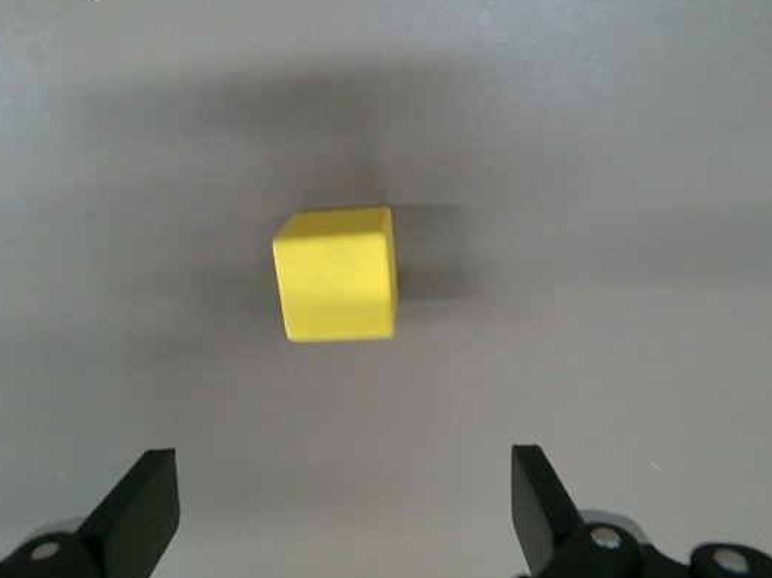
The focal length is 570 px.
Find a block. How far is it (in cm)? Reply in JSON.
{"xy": [338, 275], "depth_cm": 24.8}
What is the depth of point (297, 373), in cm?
32.3
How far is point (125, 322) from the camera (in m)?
0.321
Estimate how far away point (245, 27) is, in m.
0.267
